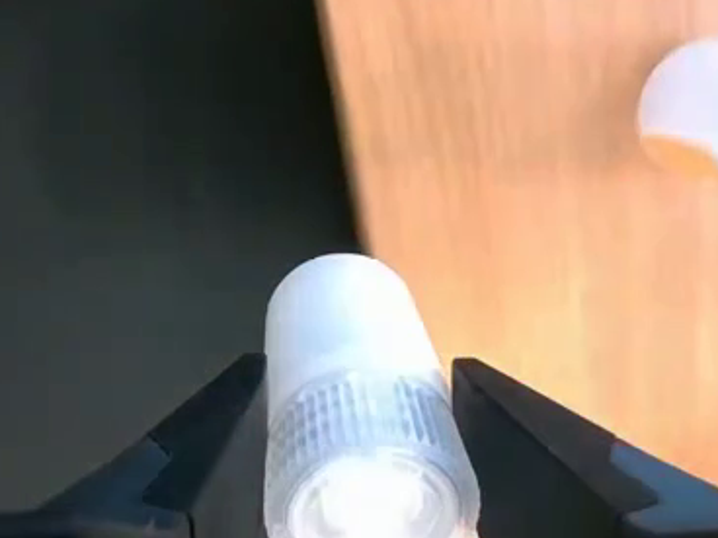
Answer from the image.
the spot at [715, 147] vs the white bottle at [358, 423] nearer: The white bottle at [358, 423]
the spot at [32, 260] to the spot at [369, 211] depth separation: 3.9 centimeters
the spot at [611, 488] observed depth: 6.5 centimeters
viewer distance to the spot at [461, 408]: 9.8 centimeters
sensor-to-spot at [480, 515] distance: 9.1 centimeters
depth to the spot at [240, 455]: 7.6 centimeters
